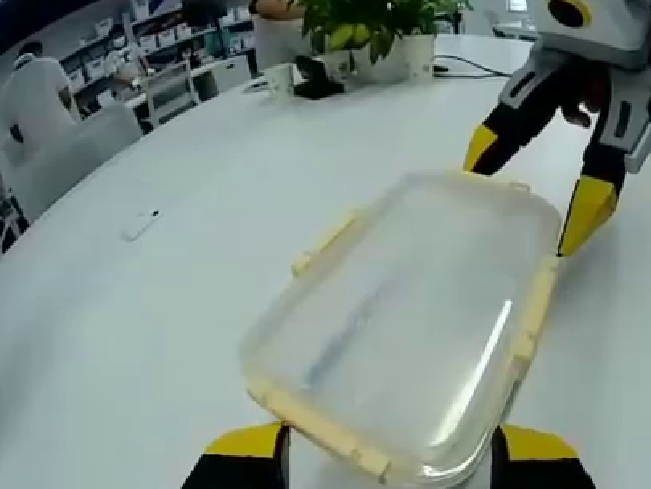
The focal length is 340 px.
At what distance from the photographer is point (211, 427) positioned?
0.184m

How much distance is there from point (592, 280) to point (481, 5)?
17.634 ft

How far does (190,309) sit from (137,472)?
0.141 meters

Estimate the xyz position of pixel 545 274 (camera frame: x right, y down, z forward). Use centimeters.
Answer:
(10.0, 1.3, 13.3)

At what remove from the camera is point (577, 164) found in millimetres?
323

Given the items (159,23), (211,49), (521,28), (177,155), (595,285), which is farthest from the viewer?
(159,23)

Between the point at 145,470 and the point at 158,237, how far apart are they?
0.273m

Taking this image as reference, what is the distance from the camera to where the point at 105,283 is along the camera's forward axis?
0.337 meters

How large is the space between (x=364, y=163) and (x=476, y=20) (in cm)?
519.3

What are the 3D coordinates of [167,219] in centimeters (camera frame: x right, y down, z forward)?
(-20.6, -3.4, 40.9)

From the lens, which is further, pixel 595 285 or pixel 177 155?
pixel 177 155

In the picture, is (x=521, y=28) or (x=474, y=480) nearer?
(x=474, y=480)

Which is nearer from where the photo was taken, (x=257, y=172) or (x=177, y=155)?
(x=257, y=172)

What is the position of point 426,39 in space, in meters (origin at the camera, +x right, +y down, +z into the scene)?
(0.191, -0.442, 0.608)

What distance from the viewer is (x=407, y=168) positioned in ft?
1.216

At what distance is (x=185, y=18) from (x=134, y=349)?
4.468 metres

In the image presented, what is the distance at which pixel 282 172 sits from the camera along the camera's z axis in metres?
0.426

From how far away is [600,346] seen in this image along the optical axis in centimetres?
15.7

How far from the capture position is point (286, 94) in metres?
0.740

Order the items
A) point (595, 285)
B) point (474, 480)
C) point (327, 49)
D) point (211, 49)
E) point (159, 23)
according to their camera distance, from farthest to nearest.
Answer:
point (159, 23), point (211, 49), point (327, 49), point (595, 285), point (474, 480)

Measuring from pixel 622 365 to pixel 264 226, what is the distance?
0.326 meters

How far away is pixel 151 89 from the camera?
247.8 centimetres

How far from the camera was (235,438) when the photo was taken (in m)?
0.093
